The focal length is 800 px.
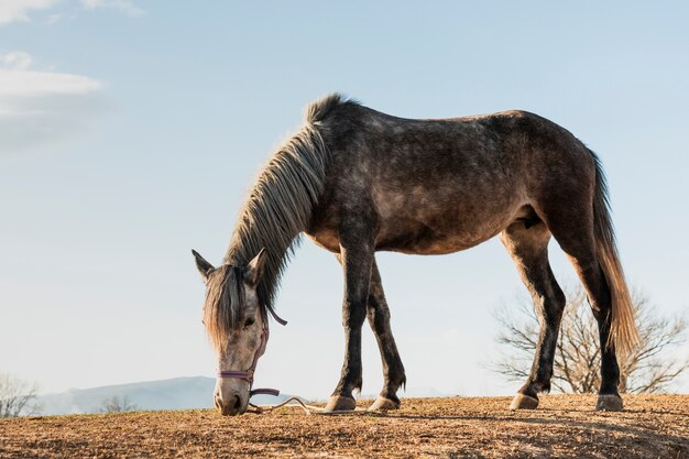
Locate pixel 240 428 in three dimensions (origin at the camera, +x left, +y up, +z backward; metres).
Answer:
(0.83, -1.58, -6.38)

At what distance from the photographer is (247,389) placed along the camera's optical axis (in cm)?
707

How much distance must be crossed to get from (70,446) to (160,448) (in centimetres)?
64

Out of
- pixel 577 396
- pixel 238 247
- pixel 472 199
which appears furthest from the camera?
pixel 577 396

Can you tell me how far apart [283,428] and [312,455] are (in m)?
1.03

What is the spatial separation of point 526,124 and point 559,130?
0.53 meters

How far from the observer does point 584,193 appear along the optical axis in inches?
385

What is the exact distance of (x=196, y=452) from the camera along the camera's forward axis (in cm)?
543

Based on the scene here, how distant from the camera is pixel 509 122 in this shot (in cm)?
977

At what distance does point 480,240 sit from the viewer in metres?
9.28

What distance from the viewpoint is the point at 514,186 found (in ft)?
30.7

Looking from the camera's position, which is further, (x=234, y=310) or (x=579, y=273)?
(x=579, y=273)

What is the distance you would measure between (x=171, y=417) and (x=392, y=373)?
7.98ft

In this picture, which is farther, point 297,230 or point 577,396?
point 577,396

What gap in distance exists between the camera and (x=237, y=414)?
23.5 ft

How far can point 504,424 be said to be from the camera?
7.09 metres

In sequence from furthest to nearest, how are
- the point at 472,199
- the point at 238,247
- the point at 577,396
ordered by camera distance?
the point at 577,396
the point at 472,199
the point at 238,247

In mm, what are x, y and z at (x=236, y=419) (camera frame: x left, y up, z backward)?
(973, -1709, -7195)

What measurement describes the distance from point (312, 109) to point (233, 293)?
282 cm

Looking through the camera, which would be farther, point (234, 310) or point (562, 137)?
point (562, 137)

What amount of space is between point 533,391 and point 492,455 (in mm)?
3666

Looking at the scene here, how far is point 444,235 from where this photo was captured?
8.95 meters

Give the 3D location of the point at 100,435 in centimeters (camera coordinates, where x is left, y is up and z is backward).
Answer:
(189, -160, -622)
